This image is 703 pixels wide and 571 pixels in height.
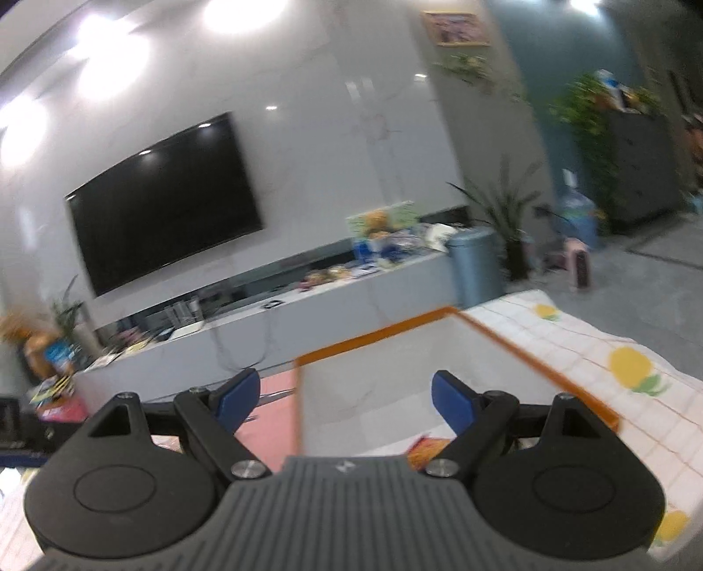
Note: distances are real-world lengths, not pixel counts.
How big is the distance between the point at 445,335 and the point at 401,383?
8.8 cm

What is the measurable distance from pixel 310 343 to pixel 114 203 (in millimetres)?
1396

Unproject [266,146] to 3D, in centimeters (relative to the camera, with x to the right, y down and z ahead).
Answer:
(-44.0, -81.3, 163.6)

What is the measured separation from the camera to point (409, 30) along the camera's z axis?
61.07 inches

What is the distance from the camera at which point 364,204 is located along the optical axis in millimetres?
1786

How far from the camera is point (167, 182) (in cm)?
151.9

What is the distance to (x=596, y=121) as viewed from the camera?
1.584 m

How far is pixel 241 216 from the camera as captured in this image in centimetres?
162.2

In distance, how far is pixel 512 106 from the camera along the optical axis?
5.672 ft

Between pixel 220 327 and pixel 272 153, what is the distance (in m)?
0.963

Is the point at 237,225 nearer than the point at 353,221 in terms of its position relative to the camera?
Yes

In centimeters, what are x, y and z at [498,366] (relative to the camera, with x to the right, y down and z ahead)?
(15.7, 7.4, 31.1)

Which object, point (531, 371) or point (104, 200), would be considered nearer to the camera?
point (531, 371)

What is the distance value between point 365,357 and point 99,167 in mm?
2098

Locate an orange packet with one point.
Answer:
(424,450)

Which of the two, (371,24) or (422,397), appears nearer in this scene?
(422,397)

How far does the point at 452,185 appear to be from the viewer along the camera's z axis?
1.800 m

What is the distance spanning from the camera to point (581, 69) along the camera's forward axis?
1.653 meters
